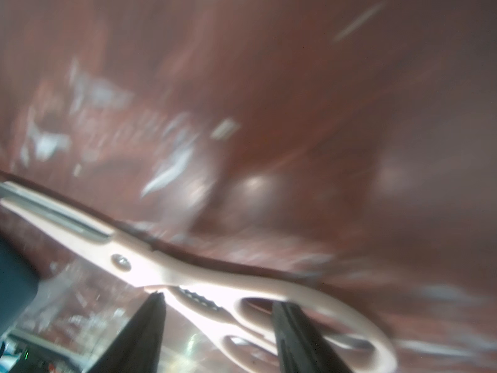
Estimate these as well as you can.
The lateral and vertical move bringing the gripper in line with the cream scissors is 0.2 inches right and 1.0 inches down.
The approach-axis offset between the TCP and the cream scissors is 0.3 inches.
